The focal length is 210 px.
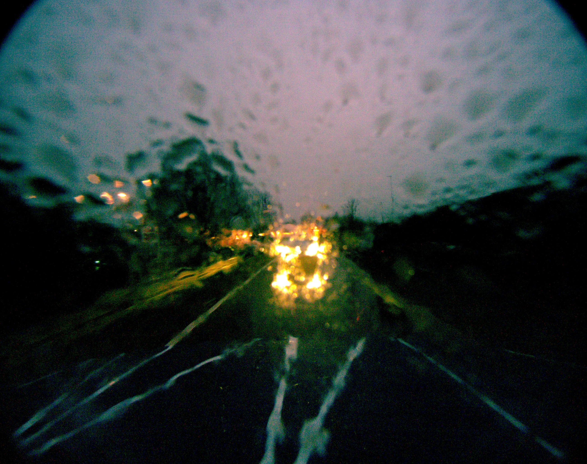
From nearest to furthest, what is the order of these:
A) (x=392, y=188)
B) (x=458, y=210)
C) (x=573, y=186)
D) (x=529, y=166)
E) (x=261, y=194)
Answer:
(x=573, y=186) < (x=458, y=210) < (x=261, y=194) < (x=392, y=188) < (x=529, y=166)

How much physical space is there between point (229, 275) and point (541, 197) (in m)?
14.6

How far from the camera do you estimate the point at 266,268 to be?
9.86 metres

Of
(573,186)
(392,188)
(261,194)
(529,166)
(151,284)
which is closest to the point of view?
(573,186)

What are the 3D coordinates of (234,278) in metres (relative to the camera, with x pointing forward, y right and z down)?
(7.93, -2.33, 1.70)

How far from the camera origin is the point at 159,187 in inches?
364

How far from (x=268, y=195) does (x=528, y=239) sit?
68.0ft

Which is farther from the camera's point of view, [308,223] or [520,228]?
[308,223]

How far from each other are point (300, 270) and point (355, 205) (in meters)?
7.80

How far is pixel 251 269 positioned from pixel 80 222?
6.98 meters

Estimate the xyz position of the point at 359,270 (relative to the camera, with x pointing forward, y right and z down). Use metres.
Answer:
(8.09, 2.54, 1.41)

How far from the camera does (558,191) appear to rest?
8.91m

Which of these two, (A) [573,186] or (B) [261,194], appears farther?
(B) [261,194]

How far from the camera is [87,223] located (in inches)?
142

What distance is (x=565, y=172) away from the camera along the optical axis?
3535 centimetres

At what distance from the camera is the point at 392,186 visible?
24.8 meters

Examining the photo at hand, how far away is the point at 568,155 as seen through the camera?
35.4 metres

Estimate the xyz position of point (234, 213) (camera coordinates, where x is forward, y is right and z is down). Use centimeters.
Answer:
(1186, -343, -119)

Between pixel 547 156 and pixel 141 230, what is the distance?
65.6m

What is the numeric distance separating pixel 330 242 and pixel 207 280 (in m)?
52.4

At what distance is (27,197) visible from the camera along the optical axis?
3.25m

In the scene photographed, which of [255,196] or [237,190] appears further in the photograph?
[255,196]

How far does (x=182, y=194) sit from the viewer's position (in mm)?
10555
